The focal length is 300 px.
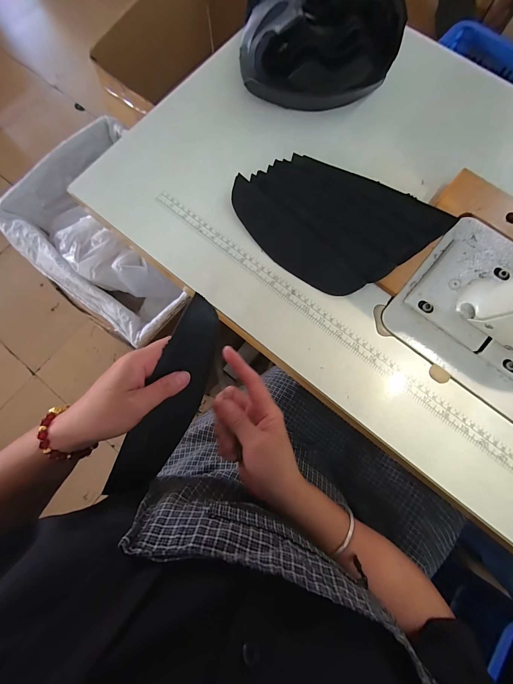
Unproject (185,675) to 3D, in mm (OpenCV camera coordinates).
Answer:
(-38, 179, 159)

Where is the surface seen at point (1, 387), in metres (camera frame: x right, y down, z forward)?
(-0.990, 0.178, 1.149)

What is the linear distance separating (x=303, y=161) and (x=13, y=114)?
172.9 centimetres

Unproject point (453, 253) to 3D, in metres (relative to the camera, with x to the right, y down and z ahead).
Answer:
(0.241, -0.108, 0.362)

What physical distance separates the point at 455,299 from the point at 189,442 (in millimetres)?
425

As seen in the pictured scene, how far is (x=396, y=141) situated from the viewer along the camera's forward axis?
43.8cm

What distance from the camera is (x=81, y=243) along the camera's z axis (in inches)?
26.00

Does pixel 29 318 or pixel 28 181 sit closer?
pixel 28 181

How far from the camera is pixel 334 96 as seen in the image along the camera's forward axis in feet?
1.270

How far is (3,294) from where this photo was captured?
1.158 meters

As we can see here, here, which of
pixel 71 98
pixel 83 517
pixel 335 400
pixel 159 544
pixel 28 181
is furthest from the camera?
pixel 71 98

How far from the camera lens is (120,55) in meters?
0.726

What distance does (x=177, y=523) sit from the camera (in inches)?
8.77

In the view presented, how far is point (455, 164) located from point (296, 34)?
0.888 ft

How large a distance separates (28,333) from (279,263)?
1211 mm

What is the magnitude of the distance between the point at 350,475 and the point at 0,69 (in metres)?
2.047

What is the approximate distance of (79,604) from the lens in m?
0.162

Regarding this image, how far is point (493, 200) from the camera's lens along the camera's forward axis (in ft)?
1.223

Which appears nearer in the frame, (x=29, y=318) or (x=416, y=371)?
(x=416, y=371)

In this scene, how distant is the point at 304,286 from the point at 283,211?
9.5cm

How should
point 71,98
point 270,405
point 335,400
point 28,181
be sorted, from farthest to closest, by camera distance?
point 71,98, point 28,181, point 335,400, point 270,405

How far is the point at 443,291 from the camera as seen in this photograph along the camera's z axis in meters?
0.355
